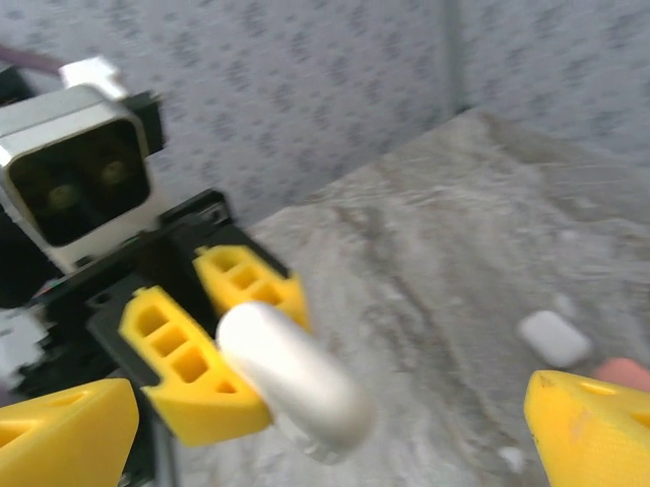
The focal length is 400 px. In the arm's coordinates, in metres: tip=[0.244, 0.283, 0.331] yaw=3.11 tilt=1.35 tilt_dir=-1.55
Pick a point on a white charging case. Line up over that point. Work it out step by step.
White charging case: at (323, 411)
Going straight down, the gripper lands at: (359, 451)
Error right in the image ≈ -0.008 m
Error up in the image ≈ 0.008 m
Image right, in the arm's axes = (cos(yaw), sin(yaw)) = (cos(3.11), sin(3.11)) = (-1.000, 0.032)
Image up, in the arm's axes = (-sin(yaw), cos(yaw)) = (-0.032, -1.000)
Move = error right × image right + error up × image up = -0.008 × (-1.000, 0.032) + 0.008 × (-0.032, -1.000) = (0.008, -0.008) m
New position = tip + move = (0.244, 0.283) + (0.008, -0.008) = (0.252, 0.275) m
Length of the move = √(0.008² + (-0.008)²) = 0.011 m
Lined up before the move (within 0.02 m)? 0.011 < 0.02, so yes
